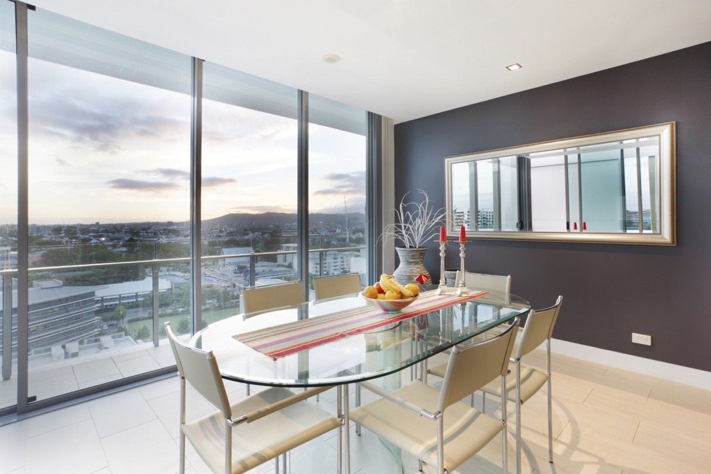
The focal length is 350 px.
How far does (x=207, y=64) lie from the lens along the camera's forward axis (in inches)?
127

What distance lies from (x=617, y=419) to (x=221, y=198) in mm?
3578

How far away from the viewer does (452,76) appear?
3367mm

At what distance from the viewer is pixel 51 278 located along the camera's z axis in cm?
257

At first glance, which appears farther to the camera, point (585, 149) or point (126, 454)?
point (585, 149)

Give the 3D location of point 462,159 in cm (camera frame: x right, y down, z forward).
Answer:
(130, -95, 427)

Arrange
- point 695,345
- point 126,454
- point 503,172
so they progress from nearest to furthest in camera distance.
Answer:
point 126,454
point 695,345
point 503,172

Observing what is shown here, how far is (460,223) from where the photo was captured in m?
4.36

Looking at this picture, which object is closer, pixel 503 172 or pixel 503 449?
pixel 503 449

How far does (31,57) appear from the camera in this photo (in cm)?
247

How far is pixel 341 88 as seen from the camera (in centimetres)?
370

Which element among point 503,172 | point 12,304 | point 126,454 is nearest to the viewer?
point 126,454

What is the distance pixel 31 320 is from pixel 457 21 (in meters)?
3.66

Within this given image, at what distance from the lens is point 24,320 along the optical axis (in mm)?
2426

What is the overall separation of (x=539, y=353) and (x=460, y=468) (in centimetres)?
213

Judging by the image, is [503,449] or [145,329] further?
[145,329]

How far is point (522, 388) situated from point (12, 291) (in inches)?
130

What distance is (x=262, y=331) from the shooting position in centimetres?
181

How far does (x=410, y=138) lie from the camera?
4.90m

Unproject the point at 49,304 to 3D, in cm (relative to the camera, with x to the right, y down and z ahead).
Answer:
(-224, 49, 258)

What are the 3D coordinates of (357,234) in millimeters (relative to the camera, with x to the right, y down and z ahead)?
(27, -35, 4648)

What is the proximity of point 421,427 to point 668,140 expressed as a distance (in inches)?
124

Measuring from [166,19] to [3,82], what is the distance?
1173mm
